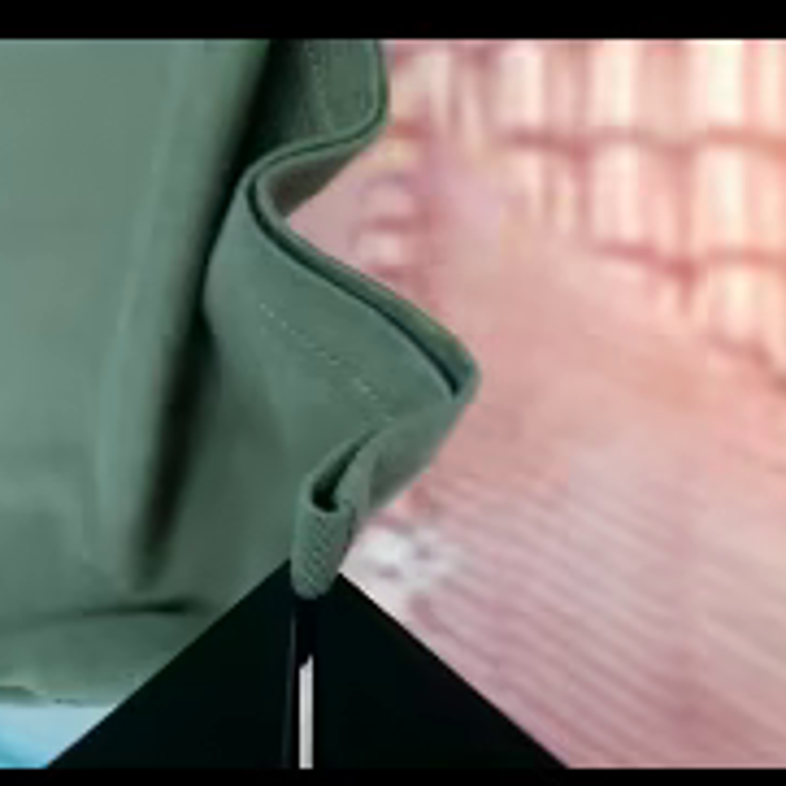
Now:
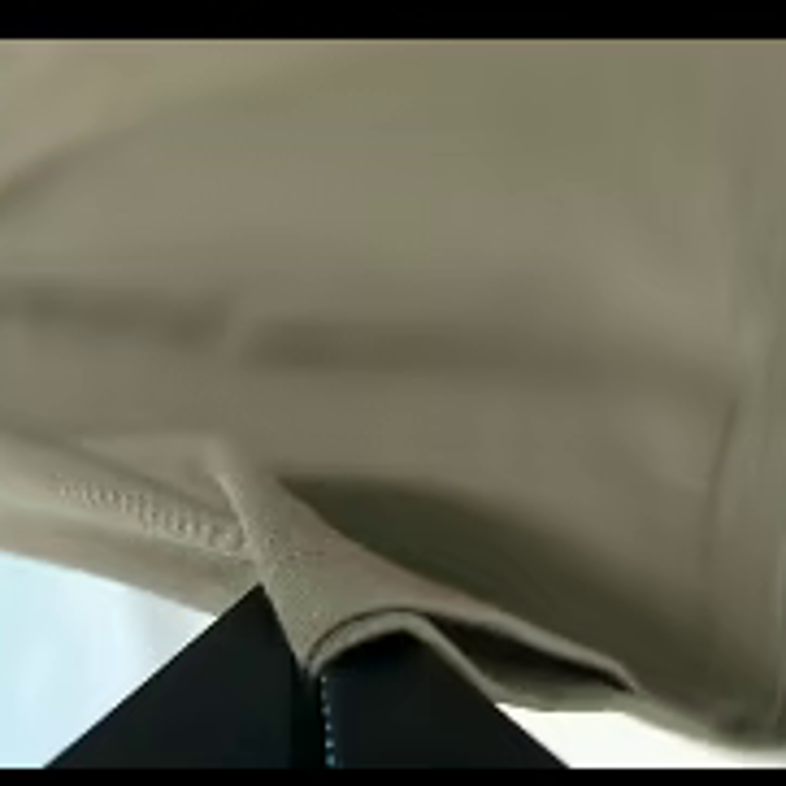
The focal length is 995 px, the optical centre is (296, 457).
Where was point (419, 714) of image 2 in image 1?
on the gripper
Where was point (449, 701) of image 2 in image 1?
on the gripper
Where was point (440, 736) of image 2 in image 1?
on the gripper
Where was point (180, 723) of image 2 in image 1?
on the gripper
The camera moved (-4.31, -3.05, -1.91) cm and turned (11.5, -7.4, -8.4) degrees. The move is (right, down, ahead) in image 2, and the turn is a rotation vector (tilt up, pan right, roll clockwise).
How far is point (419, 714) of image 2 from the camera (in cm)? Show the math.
Match in image 1: it moves with the camera, so can't triangulate
Depth by eye ≈ 11.0 cm
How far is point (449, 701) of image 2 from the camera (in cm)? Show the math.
Match in image 1: it moves with the camera, so can't triangulate
Depth by eye ≈ 11.2 cm
